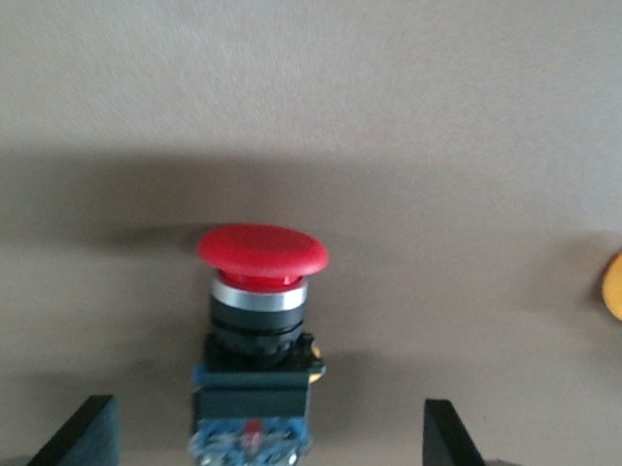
measured fingertip distance to the red-capped button ... 5.1 cm
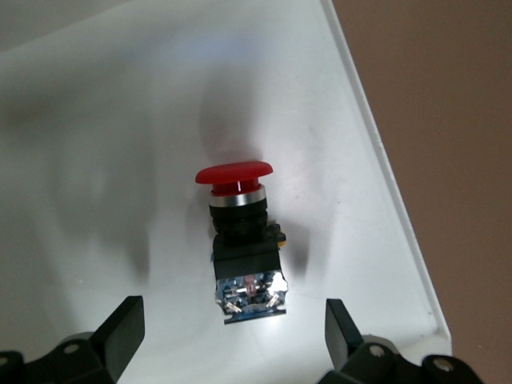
measured fingertip distance to the red-capped button ... 6.8 cm
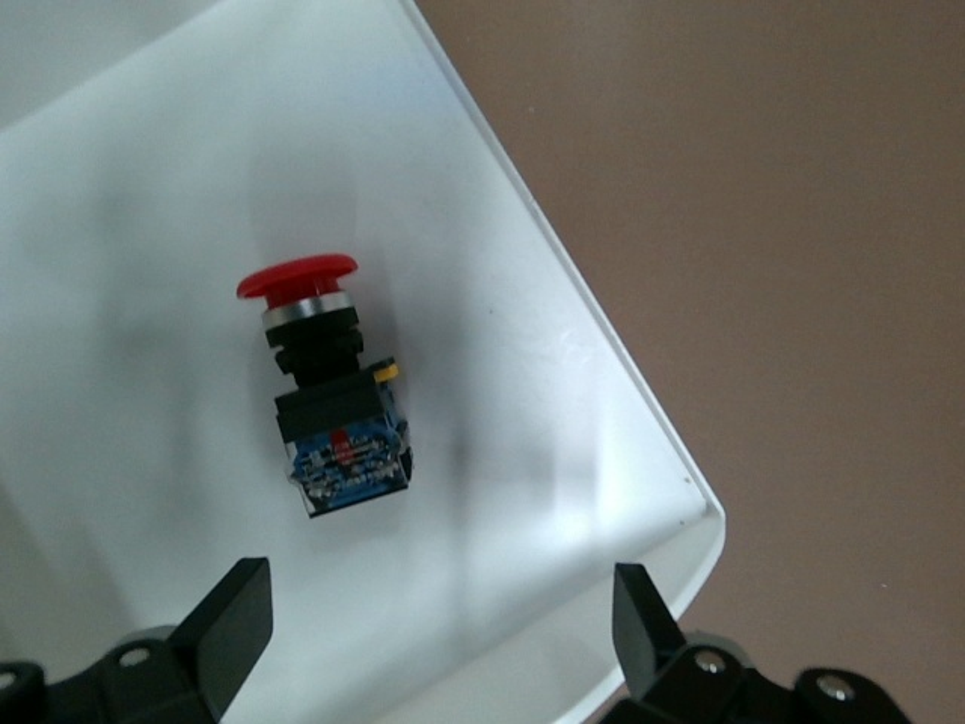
measured fingertip distance to the red-capped button ... 10.2 cm
